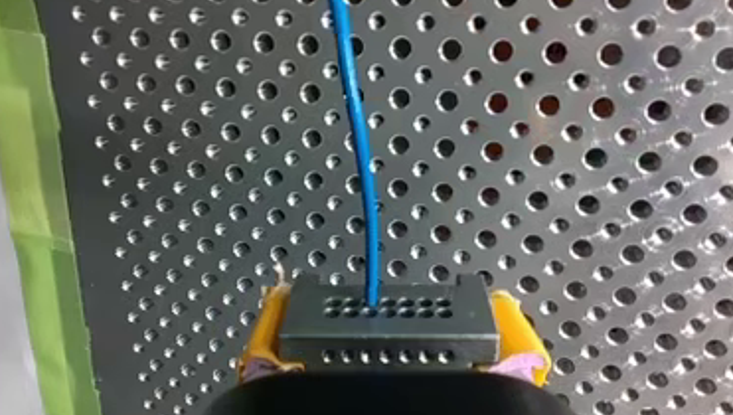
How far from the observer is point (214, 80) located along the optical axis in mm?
272

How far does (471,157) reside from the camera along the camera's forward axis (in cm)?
25.3

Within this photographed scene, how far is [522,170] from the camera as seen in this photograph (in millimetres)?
249

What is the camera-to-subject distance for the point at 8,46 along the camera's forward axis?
11.58 inches

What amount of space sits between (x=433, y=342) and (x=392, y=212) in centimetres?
16.6

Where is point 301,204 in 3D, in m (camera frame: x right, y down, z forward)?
(-0.031, -0.001, 0.283)

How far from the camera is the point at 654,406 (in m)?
0.271

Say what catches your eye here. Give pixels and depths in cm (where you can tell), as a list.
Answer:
- perforated metal tabletop (599, 168): 24.1 cm
- dark grey rectangular connector (390, 319): 11.2 cm
- thin blue cable (358, 119)

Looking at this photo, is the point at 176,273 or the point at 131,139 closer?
the point at 131,139

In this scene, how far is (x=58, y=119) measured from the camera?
0.302 metres

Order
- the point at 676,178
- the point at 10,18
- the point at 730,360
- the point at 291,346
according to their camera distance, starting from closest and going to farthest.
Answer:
the point at 291,346 → the point at 676,178 → the point at 730,360 → the point at 10,18

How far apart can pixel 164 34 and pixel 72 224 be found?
0.122 metres

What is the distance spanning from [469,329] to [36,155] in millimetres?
284

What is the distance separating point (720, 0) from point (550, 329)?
14.8 centimetres

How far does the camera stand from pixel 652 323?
0.846ft

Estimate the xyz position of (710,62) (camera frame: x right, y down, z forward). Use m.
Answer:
(0.125, -0.053, 0.217)

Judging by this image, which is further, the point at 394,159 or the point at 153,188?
the point at 153,188

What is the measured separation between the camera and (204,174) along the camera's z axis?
0.291 m
